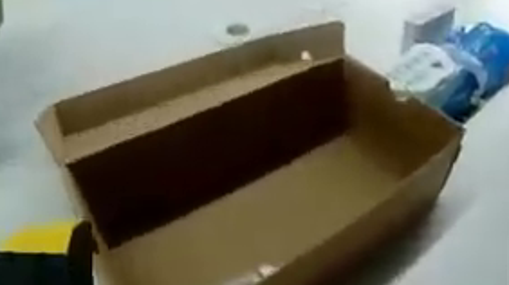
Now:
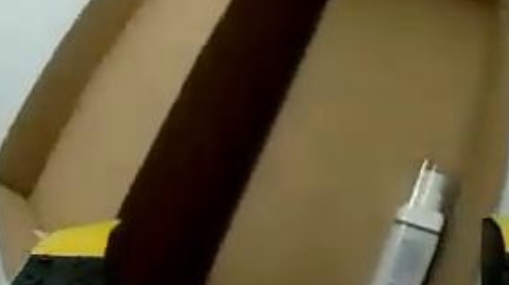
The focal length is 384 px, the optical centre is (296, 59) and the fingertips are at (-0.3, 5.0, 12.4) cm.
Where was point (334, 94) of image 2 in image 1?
[279, 195]
